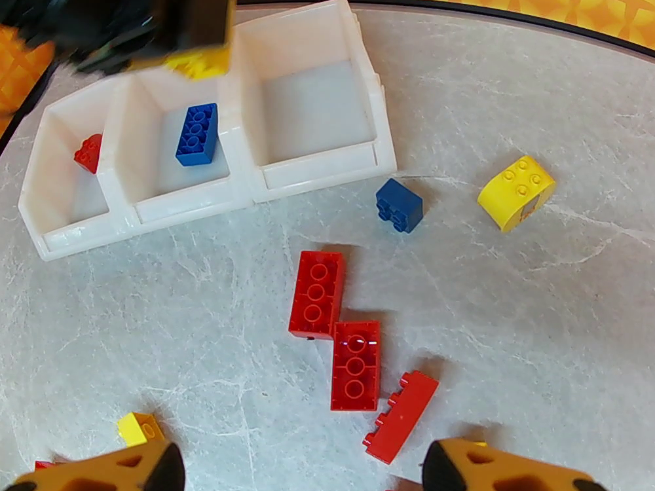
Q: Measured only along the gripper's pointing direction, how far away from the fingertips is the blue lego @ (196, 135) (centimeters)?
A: 36.7
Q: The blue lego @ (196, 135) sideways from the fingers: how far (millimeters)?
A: left by 98
